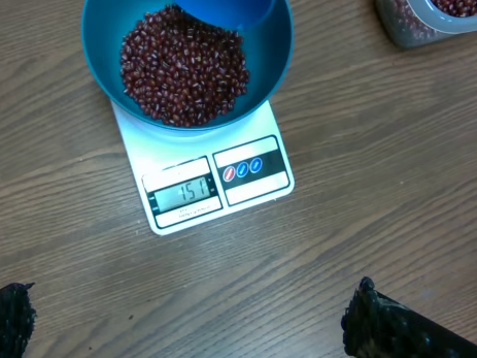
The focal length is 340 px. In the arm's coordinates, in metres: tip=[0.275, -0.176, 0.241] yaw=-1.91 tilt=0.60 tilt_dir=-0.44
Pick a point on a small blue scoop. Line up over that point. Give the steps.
Small blue scoop: pixel (230, 13)
Where the gripper would land: (177, 253)
Offset right in the picture ≈ 0.040 m
Offset up in the picture ≈ 0.206 m
Picture right, in the arm's axes = (cos(yaw), sin(yaw)) = (cos(-1.91), sin(-1.91)) = (-0.333, -0.943)
Picture up, in the arm's axes = (-sin(yaw), cos(yaw)) = (0.943, -0.333)
Move = offset right × picture right + offset up × picture up = 0.040 × (-0.333, -0.943) + 0.206 × (0.943, -0.333) = (0.181, -0.106) m
Target = tip + move = (0.275, -0.176) + (0.181, -0.106) = (0.456, -0.282) m
Distance to move = √(0.181² + (-0.106)²) = 0.210 m
Lined up to begin with (within 0.02 m)? 0.210 ≥ 0.02, so no
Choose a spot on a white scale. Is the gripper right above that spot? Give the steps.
White scale: pixel (211, 172)
Where the gripper would land: (177, 253)
Offset right in the picture ≈ 0.033 m
Offset up in the picture ≈ 0.081 m
Picture right, in the arm's axes = (cos(yaw), sin(yaw)) = (cos(-1.91), sin(-1.91)) = (-0.333, -0.943)
Picture up, in the arm's axes = (-sin(yaw), cos(yaw)) = (0.943, -0.333)
Move = offset right × picture right + offset up × picture up = 0.033 × (-0.333, -0.943) + 0.081 × (0.943, -0.333) = (0.065, -0.058) m
Target = tip + move = (0.275, -0.176) + (0.065, -0.058) = (0.340, -0.234) m
Distance to move = √(0.065² + (-0.058)²) = 0.087 m
Lined up (within 0.02 m)? 0.087 ≥ 0.02, so no
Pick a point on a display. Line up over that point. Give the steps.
Display: pixel (189, 191)
Where the gripper would land: (177, 253)
Offset right in the picture ≈ 0.011 m
Offset up in the picture ≈ 0.062 m
Picture right, in the arm's axes = (cos(yaw), sin(yaw)) = (cos(-1.91), sin(-1.91)) = (-0.333, -0.943)
Picture up, in the arm's axes = (-sin(yaw), cos(yaw)) = (0.943, -0.333)
Move = offset right × picture right + offset up × picture up = 0.011 × (-0.333, -0.943) + 0.062 × (0.943, -0.333) = (0.055, -0.031) m
Target = tip + move = (0.275, -0.176) + (0.055, -0.031) = (0.330, -0.207) m
Distance to move = √(0.055² + (-0.031)²) = 0.063 m
Lined up to begin with (within 0.02 m)? 0.063 ≥ 0.02, so no
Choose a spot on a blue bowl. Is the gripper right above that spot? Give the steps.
Blue bowl: pixel (110, 14)
Where the gripper would land: (177, 253)
Offset right in the picture ≈ -0.064 m
Offset up in the picture ≈ 0.209 m
Picture right, in the arm's axes = (cos(yaw), sin(yaw)) = (cos(-1.91), sin(-1.91)) = (-0.333, -0.943)
Picture up, in the arm's axes = (-sin(yaw), cos(yaw)) = (0.943, -0.333)
Move = offset right × picture right + offset up × picture up = -0.064 × (-0.333, -0.943) + 0.209 × (0.943, -0.333) = (0.218, -0.009) m
Target = tip + move = (0.275, -0.176) + (0.218, -0.009) = (0.493, -0.185) m
Distance to move = √(0.218² + (-0.009)²) = 0.218 m
Lined up (within 0.02 m)? 0.218 ≥ 0.02, so no
